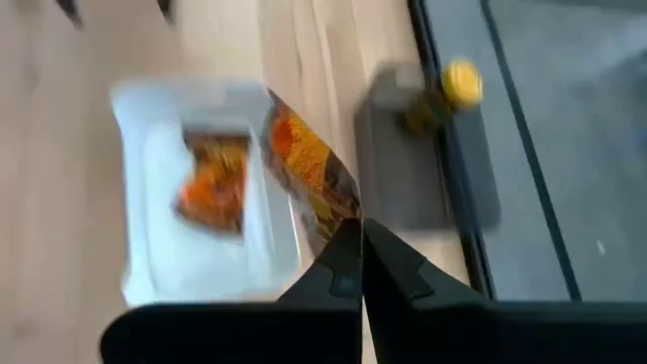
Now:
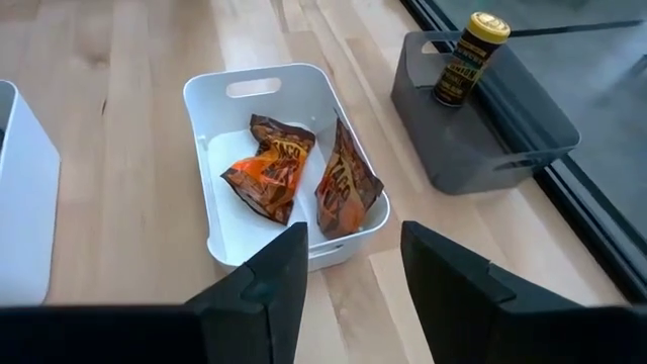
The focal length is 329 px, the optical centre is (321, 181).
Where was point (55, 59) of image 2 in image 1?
out of view
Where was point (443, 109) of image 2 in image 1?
[399, 141]
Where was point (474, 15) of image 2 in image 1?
[452, 69]
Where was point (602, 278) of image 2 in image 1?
hidden
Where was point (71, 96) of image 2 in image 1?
out of view
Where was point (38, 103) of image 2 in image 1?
out of view
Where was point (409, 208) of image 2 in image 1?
hidden
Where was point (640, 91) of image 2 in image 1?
[618, 97]
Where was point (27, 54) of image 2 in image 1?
out of view
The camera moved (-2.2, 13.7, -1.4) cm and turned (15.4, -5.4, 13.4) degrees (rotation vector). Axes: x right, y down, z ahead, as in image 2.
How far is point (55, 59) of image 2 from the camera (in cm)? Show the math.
Match in image 1: out of view, so can't triangulate
Depth by eye ≈ 41.3 cm
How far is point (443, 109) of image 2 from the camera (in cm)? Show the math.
Match in image 1: (399, 141)
Lens distortion: small
Without the rotation = (399, 141) rotated by (-15.4, 5.4, -13.4) degrees = (431, 208)
Shift in y = 208 − 109 = 99 px
Pixels from centre = 208 − 181 = 27 px
Depth = (focal length × move down − pixels from centre × move ahead) / shift = (329 × 13.7 − 27 × (-1.4)) / 99 = (4507.3 − (-37.8)) / 99 = 4545.1 / 99 = 45.9 cm
